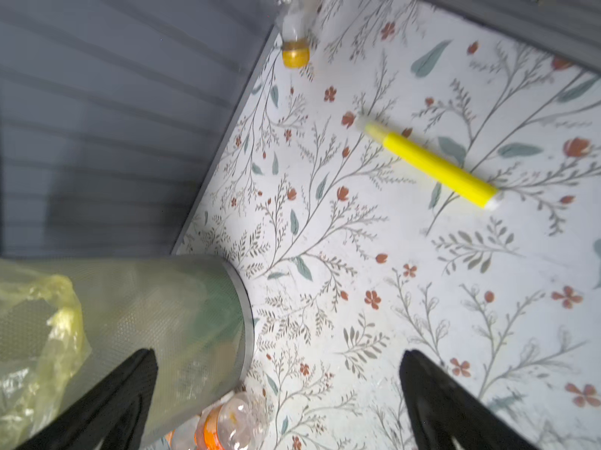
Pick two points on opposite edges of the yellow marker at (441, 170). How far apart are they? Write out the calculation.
Real size ≈ 13.4 cm
Edges: (357, 123), (499, 203)
Size in pixels = √((499 − 357)² + (203 − 123)²) = 163 px
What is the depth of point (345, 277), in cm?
27.0
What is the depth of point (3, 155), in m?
0.327
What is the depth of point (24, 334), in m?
0.188
